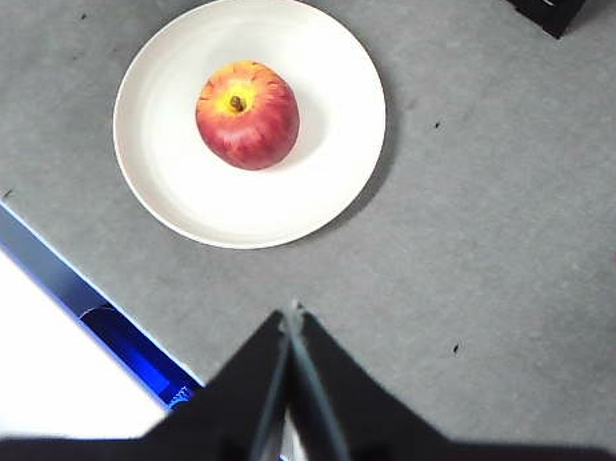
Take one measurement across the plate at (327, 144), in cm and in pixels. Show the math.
Actual size ≈ 20.2 cm
Edges: (112, 122), (386, 122)
Apparent size = 386 - 112 = 274 px
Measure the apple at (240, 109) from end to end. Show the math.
Actual size ≈ 7.3 cm
Edges: (208, 80), (288, 151)
Apparent size = sqrt((288 - 208)^2 + (151 - 80)^2) = 107 px
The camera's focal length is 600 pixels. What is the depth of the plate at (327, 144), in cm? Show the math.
Depth = focal length * actual size / apparent size = 600 * 20.2 / 274 = 44.2 cm
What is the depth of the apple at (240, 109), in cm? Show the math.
Depth = focal length * actual size / apparent size = 600 * 7.3 / 107 = 40.9 cm
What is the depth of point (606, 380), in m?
0.40
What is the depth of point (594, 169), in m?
0.44
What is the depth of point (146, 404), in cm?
41.2
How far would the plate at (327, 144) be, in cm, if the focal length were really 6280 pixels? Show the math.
Depth = focal length * actual size / apparent size = 6280 * 20.2 / 274 = 463.0 cm
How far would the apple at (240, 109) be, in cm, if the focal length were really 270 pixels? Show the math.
Depth = focal length * actual size / apparent size = 270 * 7.3 / 107 = 18.4 cm
